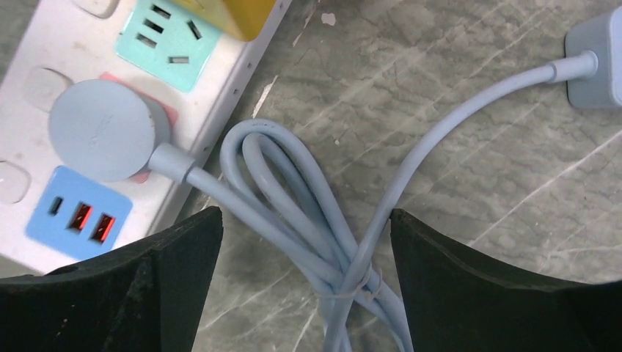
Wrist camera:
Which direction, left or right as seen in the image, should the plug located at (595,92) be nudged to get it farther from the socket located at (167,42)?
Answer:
Right.
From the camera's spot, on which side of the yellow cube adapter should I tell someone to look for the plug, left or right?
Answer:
Right.
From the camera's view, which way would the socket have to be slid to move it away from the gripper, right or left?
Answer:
Left.
